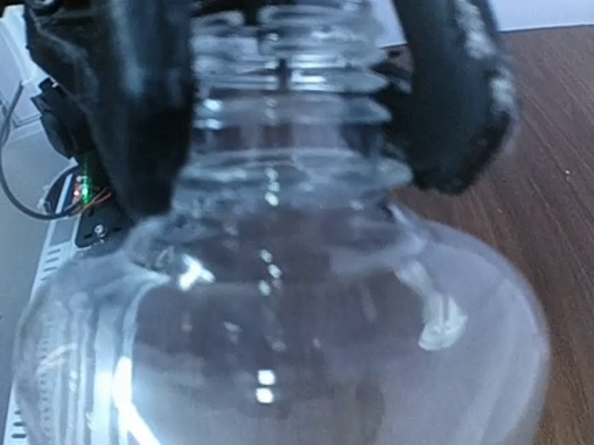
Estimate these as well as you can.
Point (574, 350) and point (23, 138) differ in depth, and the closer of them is point (574, 350).
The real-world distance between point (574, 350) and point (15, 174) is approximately 67.1 cm.
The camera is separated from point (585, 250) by 33.3 cm.
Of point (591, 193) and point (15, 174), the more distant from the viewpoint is point (15, 174).
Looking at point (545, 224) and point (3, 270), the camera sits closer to point (545, 224).
